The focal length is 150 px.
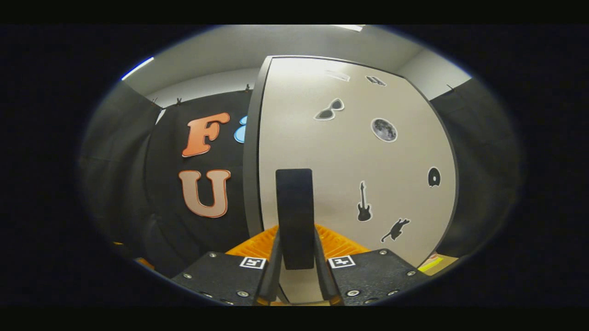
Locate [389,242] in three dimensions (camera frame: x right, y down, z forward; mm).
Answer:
(144, 128, 164)

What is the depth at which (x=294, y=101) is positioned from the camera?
195 millimetres

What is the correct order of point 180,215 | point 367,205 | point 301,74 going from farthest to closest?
point 180,215 > point 301,74 > point 367,205

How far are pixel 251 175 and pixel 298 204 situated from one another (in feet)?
0.243

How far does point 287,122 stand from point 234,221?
27.01 inches

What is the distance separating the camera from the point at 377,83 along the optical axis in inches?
8.36

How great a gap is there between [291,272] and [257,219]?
0.093m

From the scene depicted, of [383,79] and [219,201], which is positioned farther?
[219,201]

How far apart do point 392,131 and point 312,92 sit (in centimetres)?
14.5

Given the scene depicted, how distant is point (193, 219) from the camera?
2.119 feet

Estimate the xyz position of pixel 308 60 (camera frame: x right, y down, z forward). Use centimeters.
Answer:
(2.8, -25.5, 22.5)

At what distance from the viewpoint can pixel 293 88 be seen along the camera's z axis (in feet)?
0.660

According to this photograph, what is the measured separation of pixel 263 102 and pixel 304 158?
4.48 inches

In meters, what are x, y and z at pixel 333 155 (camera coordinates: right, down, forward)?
(0.048, -0.020, 0.180)

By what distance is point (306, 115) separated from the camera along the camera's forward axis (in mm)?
190

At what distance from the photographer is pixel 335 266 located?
0.063 meters

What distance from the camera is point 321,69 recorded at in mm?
216

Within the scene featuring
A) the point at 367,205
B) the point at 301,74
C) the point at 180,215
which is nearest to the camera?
the point at 367,205

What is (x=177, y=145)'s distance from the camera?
65.8 cm

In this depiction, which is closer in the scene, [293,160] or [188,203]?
[293,160]

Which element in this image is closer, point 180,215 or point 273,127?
point 273,127

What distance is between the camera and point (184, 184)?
649 mm

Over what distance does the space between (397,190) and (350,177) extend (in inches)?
3.27
